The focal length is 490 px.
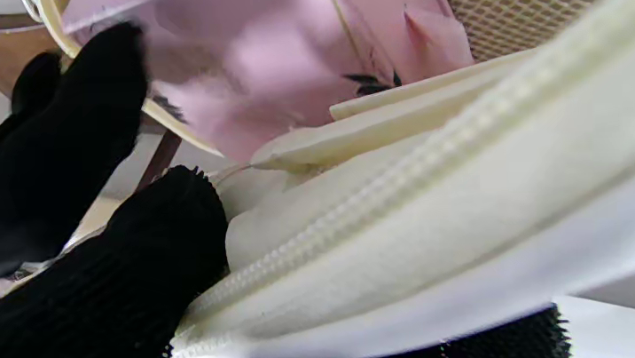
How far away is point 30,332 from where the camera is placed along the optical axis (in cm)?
5.5

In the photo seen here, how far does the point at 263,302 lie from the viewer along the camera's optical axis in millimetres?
74

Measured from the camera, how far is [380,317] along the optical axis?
7.1 cm

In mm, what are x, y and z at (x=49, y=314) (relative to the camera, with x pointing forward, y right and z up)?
(57, -35, -17)

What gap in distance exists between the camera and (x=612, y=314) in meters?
0.410

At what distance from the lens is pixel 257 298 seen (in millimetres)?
74

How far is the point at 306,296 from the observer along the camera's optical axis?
7.2 cm

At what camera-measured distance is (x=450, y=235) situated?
64 mm

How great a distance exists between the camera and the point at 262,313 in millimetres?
75

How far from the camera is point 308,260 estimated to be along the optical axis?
70 mm
